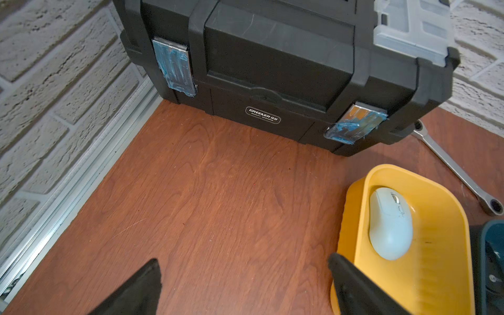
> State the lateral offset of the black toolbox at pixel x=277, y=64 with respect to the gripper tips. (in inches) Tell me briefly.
Estimate: 1.3 in to the right.
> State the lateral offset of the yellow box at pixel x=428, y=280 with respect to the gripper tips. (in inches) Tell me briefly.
Estimate: 11.2 in to the right.
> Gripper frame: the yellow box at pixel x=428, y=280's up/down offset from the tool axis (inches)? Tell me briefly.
Looks like 7.8 in down.
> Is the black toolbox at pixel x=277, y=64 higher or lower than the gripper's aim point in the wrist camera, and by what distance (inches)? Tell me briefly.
Looks like 3.4 in up.
